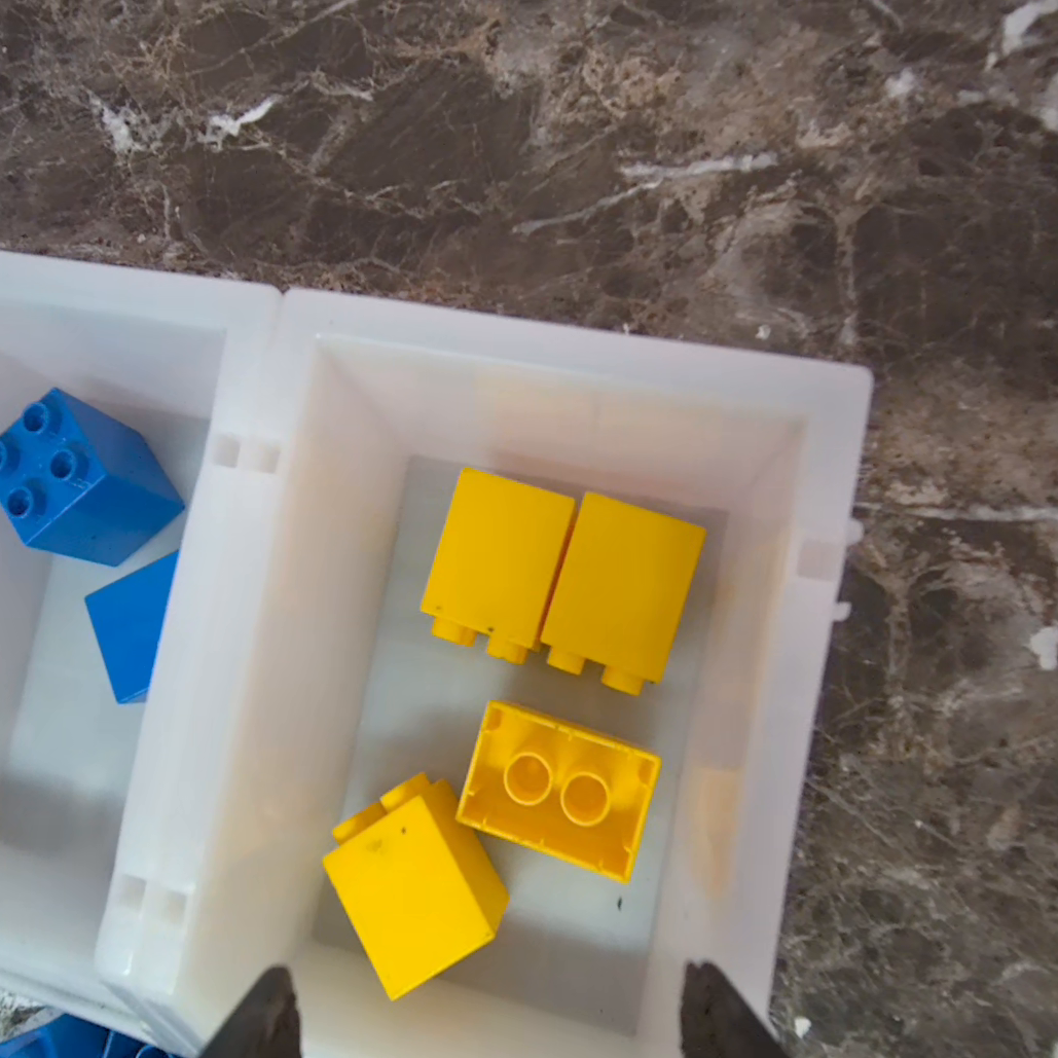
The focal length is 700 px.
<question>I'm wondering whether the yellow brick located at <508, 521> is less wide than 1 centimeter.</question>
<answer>No.</answer>
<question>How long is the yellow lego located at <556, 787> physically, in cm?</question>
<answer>4.8 centimeters.</answer>
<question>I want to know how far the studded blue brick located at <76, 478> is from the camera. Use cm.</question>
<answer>19.3 centimeters.</answer>
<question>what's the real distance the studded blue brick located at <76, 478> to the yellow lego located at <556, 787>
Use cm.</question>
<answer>15.4 centimeters.</answer>
